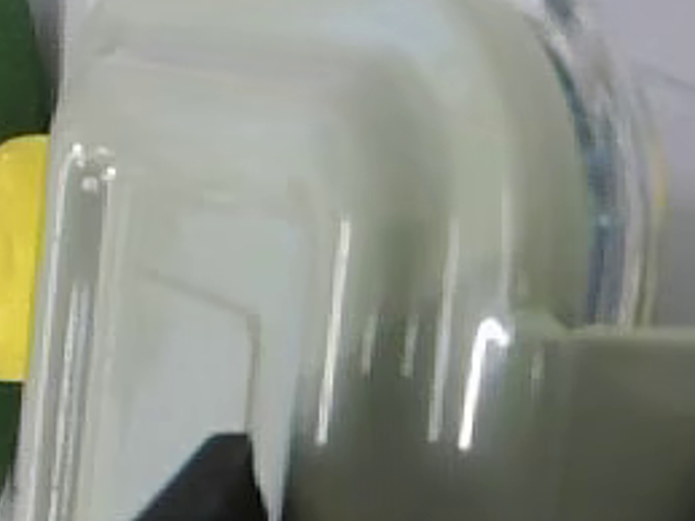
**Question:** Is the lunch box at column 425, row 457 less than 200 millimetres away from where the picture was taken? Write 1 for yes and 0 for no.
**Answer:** 1

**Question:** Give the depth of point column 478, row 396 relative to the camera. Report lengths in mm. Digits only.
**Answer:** 94

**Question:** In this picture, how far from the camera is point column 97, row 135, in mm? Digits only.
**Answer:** 149

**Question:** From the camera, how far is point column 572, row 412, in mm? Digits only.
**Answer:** 93

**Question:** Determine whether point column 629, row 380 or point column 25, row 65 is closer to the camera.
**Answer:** point column 629, row 380

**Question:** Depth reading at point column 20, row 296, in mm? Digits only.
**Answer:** 249

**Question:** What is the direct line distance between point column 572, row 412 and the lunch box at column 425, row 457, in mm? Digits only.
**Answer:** 12

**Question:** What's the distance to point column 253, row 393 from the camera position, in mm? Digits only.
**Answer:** 122

